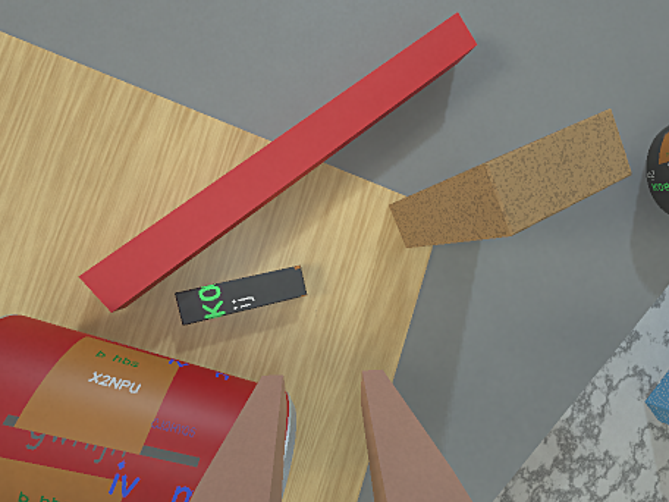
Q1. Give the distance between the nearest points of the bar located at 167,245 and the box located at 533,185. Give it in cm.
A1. 4.1

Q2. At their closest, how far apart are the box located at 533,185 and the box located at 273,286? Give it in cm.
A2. 6.2

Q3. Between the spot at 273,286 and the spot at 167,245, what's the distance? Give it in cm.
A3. 5.3

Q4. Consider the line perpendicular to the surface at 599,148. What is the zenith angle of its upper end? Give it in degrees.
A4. 0

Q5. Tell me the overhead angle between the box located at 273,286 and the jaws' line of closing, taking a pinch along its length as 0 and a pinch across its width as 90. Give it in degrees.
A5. 10

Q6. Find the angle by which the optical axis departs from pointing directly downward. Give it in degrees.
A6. 15

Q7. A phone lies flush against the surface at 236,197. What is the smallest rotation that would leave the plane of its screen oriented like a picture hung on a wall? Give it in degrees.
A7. 90

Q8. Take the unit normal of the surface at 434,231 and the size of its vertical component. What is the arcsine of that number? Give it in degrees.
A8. 0

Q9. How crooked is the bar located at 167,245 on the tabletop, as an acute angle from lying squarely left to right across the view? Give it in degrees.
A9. 38

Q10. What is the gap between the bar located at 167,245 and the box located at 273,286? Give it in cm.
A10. 0.9

